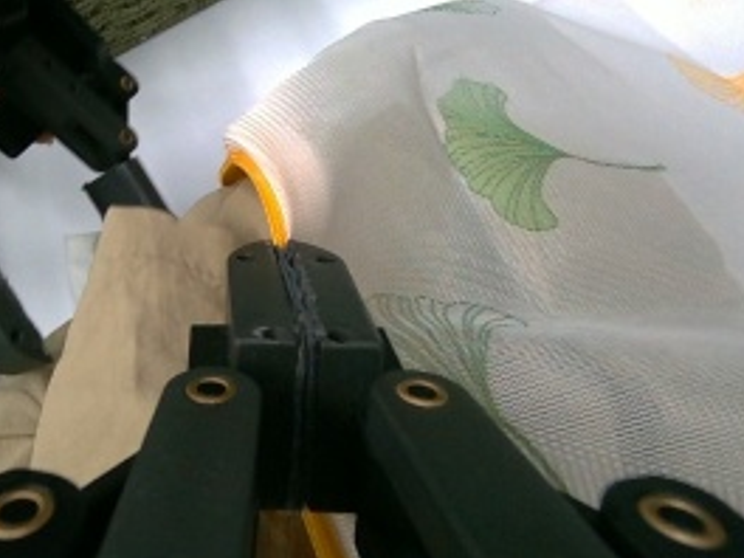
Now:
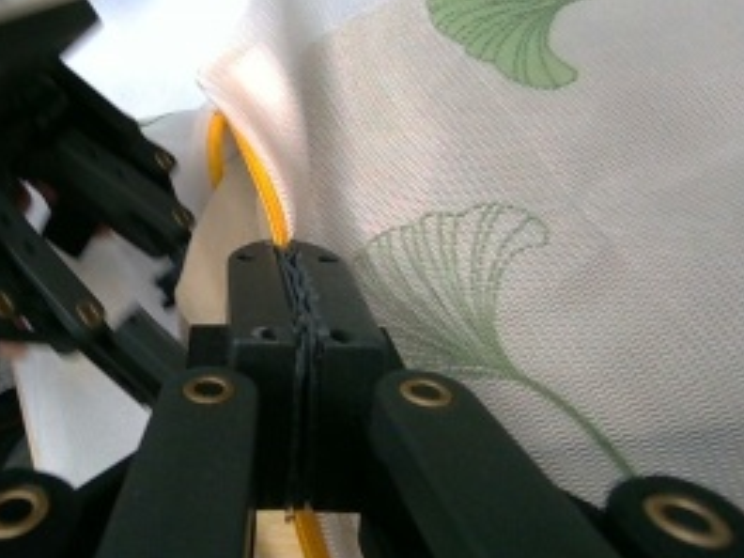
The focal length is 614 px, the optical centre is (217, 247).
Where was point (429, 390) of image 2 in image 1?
on the gripper
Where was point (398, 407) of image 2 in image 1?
on the gripper
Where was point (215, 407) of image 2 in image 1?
on the gripper
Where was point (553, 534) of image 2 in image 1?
on the gripper
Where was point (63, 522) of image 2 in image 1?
on the gripper
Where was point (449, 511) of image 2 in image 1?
on the gripper
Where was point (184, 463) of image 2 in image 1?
on the gripper
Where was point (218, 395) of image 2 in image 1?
on the gripper
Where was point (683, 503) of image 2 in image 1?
on the gripper
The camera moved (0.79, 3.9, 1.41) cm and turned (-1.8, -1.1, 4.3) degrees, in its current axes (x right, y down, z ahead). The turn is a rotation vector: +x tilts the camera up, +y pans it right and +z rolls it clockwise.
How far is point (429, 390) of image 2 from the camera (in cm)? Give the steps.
Same point in image 1: it moves with the camera, so can't triangulate
Depth ≈ 7.4 cm
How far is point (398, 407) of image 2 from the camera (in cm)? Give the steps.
Same point in image 1: it moves with the camera, so can't triangulate
Depth ≈ 6.9 cm
